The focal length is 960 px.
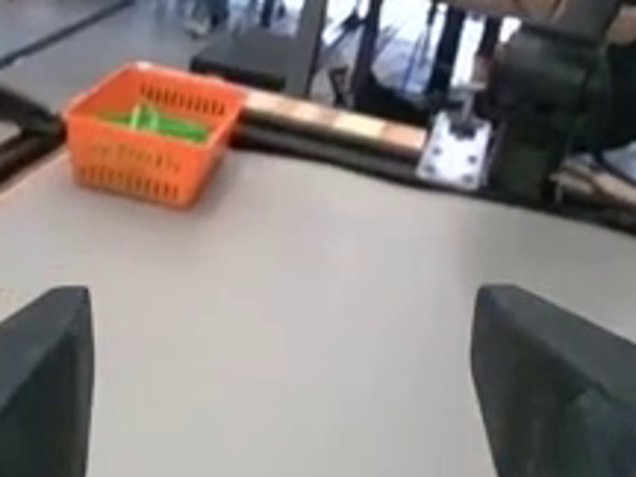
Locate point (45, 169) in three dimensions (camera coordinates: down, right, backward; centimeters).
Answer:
(-5.3, -21.0, -71.2)

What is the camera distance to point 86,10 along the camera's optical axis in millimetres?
4287

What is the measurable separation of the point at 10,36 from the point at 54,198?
333.6cm

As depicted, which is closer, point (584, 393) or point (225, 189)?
point (584, 393)

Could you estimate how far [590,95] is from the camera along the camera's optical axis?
75.1 cm

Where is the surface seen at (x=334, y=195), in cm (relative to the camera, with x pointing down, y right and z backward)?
(-3.5, 1.0, -77.0)

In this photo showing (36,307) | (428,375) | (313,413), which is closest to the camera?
(36,307)

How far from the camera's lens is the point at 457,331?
0.616m

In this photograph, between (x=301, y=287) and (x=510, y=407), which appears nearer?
(x=510, y=407)

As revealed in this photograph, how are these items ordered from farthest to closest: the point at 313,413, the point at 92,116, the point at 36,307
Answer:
the point at 92,116 → the point at 313,413 → the point at 36,307

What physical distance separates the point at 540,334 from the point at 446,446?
0.428 m

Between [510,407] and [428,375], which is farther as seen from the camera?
[428,375]

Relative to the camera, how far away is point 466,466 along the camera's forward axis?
49.8 cm

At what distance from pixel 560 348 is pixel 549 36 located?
0.688 m

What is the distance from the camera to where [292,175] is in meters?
0.793

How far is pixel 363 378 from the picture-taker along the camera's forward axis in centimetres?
54.8

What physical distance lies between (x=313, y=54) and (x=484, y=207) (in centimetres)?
147.9

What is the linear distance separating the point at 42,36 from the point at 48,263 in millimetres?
3461

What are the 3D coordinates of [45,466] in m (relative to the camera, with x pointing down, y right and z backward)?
(0.020, -0.024, -0.084)

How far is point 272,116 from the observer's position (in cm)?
88.0

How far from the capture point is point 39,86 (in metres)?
3.268

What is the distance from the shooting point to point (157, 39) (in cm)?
399.2

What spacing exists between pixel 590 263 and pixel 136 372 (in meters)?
0.384
